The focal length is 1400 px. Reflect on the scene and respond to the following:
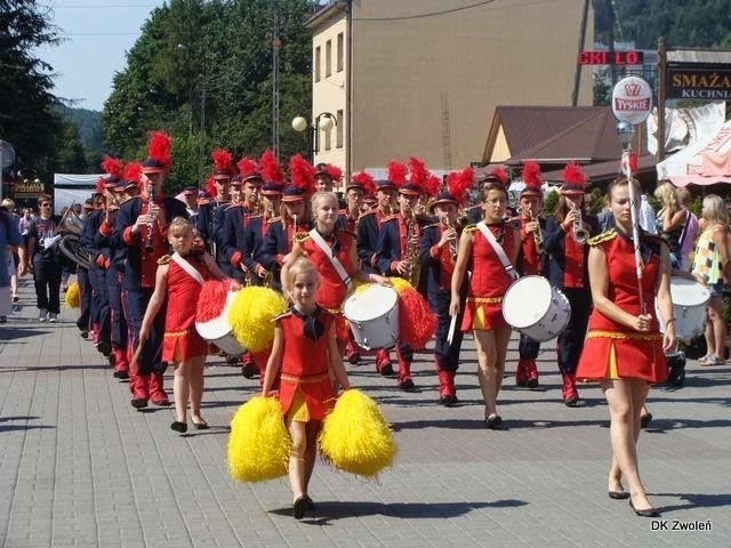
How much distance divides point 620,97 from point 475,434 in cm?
1201

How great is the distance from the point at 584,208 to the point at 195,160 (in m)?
52.6

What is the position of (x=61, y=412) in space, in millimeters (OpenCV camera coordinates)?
(-2626, 1197, 12078)

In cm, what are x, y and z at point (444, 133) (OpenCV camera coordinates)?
(326, -580, 5756)

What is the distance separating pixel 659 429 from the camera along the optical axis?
36.9 ft

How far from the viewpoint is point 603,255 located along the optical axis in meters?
8.15

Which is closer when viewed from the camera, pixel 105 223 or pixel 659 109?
pixel 105 223

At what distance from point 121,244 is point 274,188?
158 cm

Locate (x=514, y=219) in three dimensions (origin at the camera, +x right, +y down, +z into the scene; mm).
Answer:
(1386, -505, 13023)

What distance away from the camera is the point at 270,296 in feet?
31.5

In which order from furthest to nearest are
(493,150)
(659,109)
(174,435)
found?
(493,150) → (659,109) → (174,435)

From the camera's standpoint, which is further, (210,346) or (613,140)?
(613,140)

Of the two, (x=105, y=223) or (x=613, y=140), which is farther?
(x=613, y=140)

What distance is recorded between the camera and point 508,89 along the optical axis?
5847 cm

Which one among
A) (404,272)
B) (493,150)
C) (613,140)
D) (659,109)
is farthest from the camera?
(493,150)

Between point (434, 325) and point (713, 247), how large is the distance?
514cm

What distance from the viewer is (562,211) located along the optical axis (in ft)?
41.6

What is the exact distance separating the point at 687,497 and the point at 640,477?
30cm

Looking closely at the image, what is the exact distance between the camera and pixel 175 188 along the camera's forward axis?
57.5 metres

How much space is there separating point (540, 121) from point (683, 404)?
125 feet

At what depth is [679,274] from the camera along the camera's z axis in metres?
11.8

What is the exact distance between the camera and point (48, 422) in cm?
1145

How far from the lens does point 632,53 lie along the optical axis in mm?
37750
